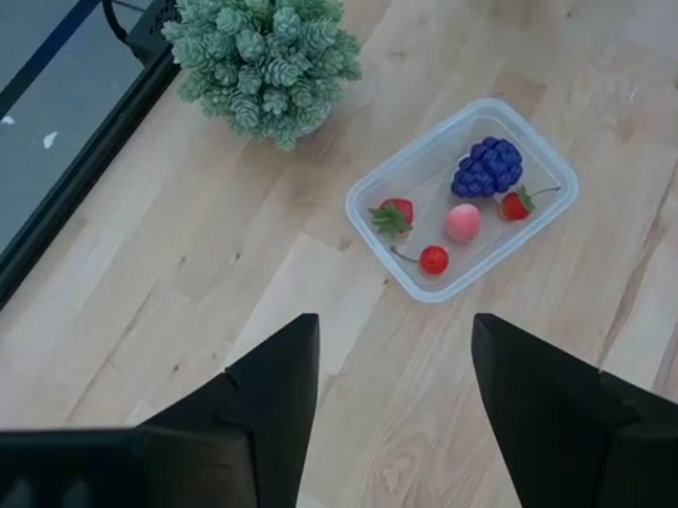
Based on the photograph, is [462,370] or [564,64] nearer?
[462,370]

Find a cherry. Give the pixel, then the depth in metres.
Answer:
(432, 260), 0.389 metres

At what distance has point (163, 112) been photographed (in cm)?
47.8

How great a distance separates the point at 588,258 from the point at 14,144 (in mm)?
1709

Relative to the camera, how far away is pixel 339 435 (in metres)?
0.38

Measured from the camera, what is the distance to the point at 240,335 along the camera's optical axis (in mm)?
407

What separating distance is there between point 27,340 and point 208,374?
17.2 cm

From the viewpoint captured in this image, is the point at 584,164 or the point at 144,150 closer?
the point at 584,164

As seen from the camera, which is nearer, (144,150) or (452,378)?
(452,378)

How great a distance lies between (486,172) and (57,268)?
40.5cm

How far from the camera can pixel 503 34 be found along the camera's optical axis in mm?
477

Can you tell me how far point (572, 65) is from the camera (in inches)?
18.10

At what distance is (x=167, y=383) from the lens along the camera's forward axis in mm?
400

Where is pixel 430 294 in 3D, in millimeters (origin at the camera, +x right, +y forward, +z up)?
(71, 352, -31)

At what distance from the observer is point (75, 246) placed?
444mm

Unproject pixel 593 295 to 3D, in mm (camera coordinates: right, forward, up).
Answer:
(224, 390, -37)

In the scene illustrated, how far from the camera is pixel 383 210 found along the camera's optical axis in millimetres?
400

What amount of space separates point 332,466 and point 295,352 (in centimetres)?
32.6
